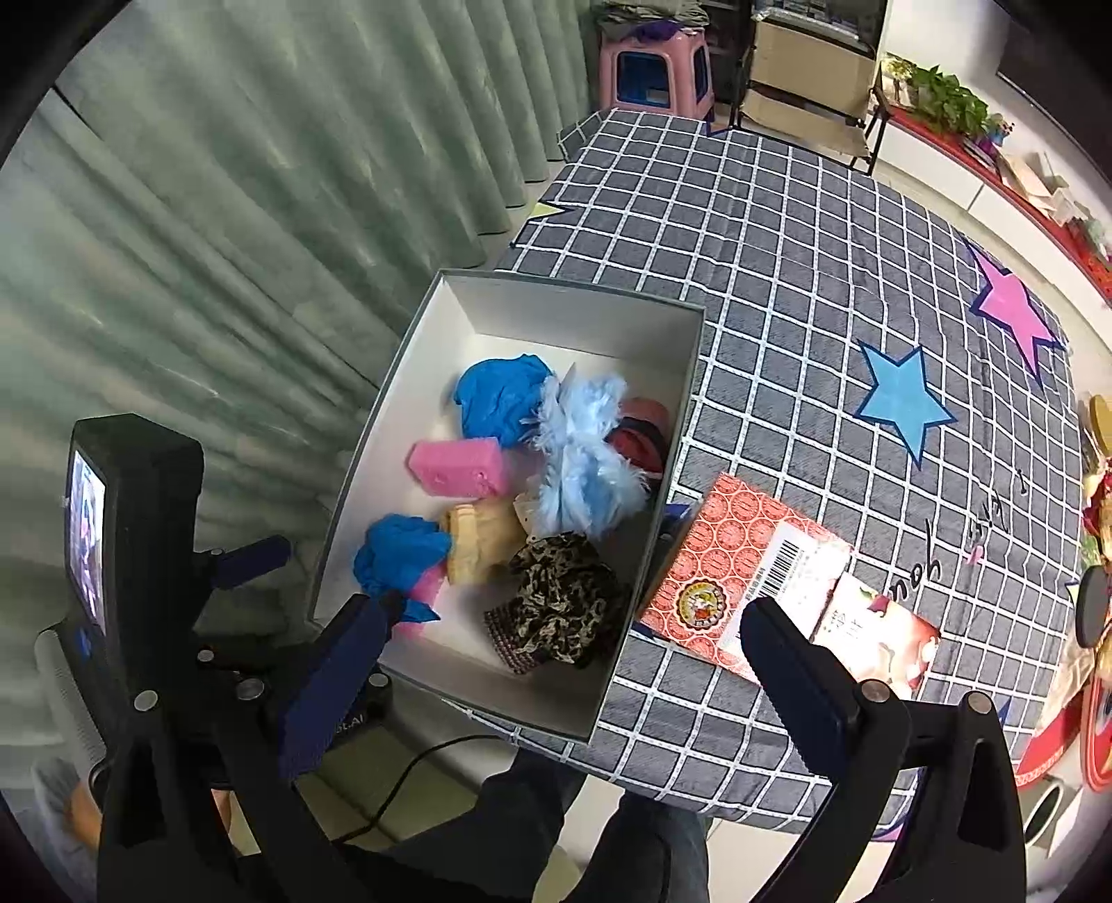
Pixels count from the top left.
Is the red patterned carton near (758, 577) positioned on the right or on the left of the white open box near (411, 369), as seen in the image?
right
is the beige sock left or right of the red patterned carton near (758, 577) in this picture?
left
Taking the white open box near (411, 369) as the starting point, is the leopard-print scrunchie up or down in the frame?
down
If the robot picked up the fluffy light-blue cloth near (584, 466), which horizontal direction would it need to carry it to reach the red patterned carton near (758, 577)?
right
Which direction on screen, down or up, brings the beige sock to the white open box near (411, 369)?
up
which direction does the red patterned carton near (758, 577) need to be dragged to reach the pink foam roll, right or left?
left
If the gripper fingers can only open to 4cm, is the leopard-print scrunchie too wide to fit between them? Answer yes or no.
Yes.
